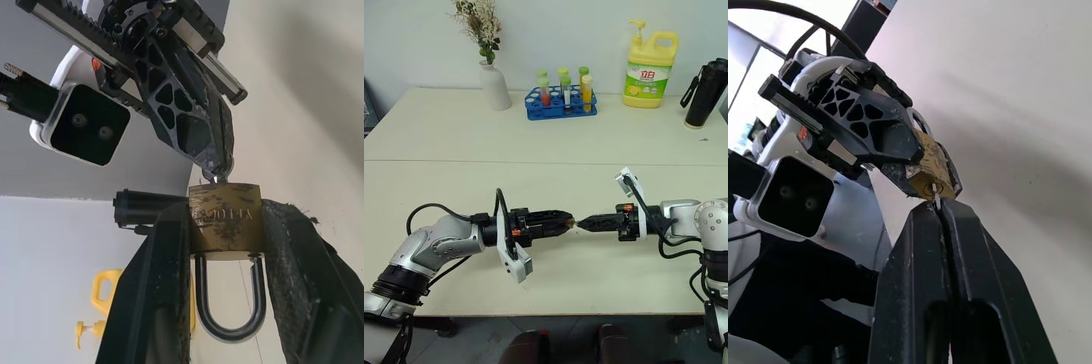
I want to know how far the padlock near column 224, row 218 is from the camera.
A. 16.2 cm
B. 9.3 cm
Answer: B.
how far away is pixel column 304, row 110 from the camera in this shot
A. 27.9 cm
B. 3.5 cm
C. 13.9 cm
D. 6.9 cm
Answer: A.
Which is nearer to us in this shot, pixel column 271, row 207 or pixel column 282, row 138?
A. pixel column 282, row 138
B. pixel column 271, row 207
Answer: B.
